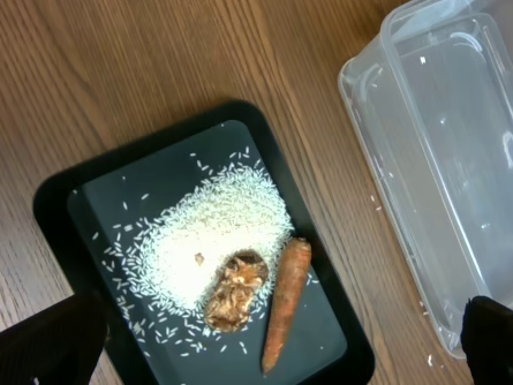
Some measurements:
- Tool tip moves 20 inches along its heading. Still short of the black tray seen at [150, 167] afterwards?
- No.
- Tool tip moves 4 inches along its heading. Still short of the carrot afterwards?
- Yes.
- Sideways move to line up with the black tray, please. A rough figure will do. Don't use digits.
- Five inches to the left.
